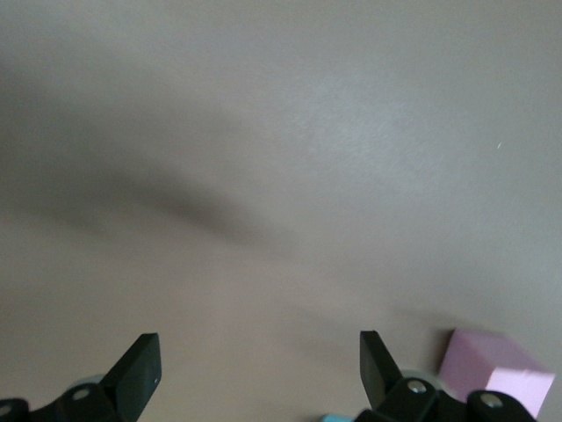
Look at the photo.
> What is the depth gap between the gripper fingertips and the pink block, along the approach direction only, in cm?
12.6
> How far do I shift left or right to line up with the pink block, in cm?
19.1 to the right
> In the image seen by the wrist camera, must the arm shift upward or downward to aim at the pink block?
down
